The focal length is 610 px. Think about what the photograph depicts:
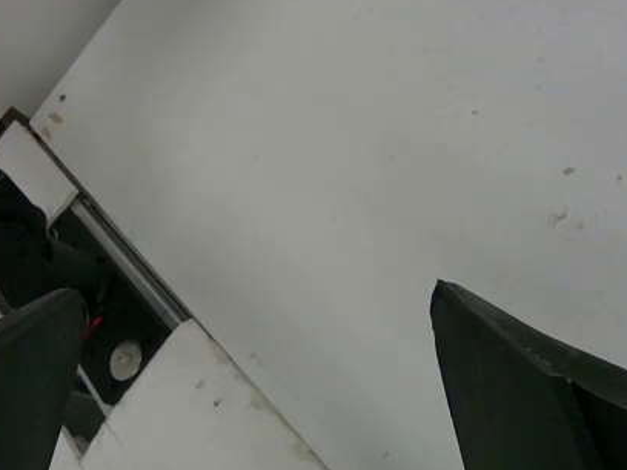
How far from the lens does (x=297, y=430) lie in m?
0.350

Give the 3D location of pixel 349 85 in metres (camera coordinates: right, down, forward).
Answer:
(0.025, -0.107, 0.433)

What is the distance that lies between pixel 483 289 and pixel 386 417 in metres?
0.085

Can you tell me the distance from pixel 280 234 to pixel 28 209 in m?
0.169

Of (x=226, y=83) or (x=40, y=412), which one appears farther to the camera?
(x=226, y=83)

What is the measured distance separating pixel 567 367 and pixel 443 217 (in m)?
0.267

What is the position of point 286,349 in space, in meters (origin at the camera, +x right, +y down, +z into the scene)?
(-0.017, 0.070, 0.375)

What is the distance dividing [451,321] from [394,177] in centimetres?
25.5

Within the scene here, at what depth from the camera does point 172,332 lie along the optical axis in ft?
1.393

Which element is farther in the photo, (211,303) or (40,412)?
(211,303)

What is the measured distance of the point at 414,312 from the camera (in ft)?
1.123

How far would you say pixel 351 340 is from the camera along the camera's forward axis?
1.167ft

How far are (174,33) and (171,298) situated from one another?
278mm

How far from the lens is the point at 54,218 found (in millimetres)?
551

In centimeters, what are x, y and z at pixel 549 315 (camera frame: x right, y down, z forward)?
(11.6, 4.0, 30.7)

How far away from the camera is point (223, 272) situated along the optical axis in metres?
0.425

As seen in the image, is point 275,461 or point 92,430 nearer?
point 275,461

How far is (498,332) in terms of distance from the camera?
0.109 meters

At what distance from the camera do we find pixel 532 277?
318 millimetres

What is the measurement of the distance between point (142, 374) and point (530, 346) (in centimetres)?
36.6

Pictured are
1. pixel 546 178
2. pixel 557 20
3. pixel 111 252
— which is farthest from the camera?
pixel 111 252

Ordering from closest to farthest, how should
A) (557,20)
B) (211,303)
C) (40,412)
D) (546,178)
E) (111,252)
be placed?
(40,412), (546,178), (557,20), (211,303), (111,252)

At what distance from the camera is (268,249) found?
41.3cm
